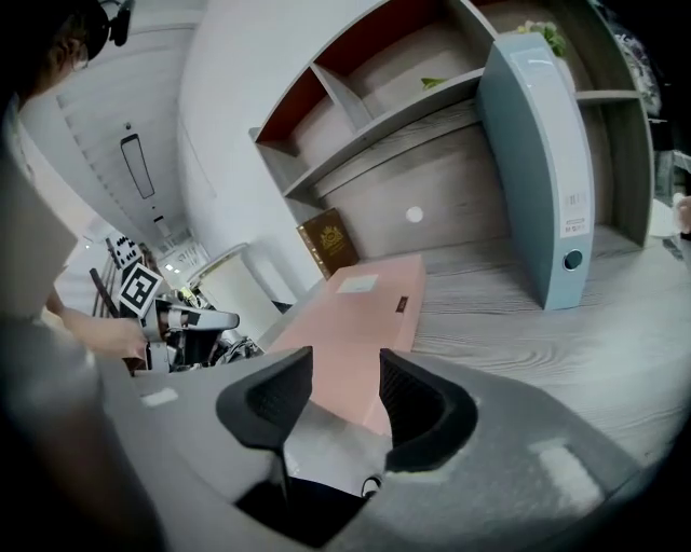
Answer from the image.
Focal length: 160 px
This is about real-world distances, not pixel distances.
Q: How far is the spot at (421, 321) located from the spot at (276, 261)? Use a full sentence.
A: A straight line from the spot at (421, 321) to the spot at (276, 261) would be 1077 mm long.
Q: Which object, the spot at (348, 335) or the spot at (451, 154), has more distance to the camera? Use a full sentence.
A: Of the spot at (348, 335) and the spot at (451, 154), the one with the larger depth is the spot at (451, 154).
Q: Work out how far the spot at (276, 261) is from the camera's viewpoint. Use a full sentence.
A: The distance from the camera to the spot at (276, 261) is 1121 mm.
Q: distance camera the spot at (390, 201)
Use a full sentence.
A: The distance from the camera to the spot at (390, 201) comes out to 442 mm.
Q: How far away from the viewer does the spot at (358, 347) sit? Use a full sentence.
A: The spot at (358, 347) lies at roughly 203 mm from the camera.
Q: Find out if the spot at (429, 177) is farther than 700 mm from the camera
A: no
